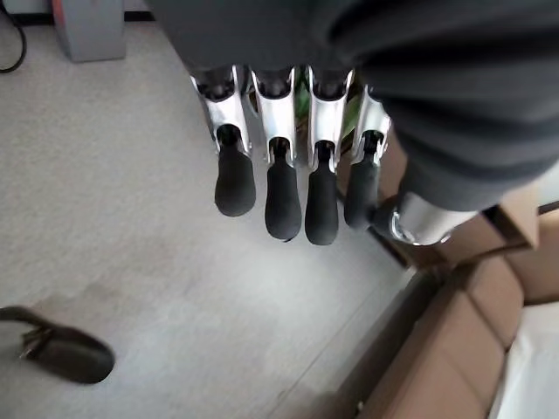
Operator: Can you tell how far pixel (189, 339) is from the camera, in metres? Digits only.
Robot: 0.572
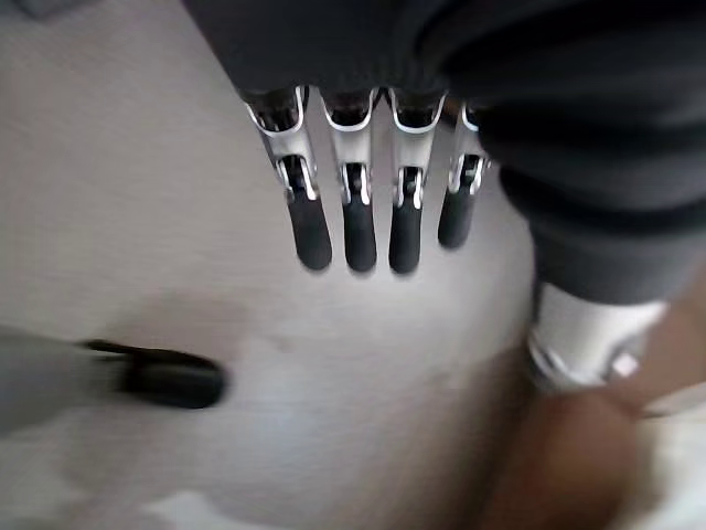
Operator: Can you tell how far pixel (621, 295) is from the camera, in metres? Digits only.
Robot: 0.117
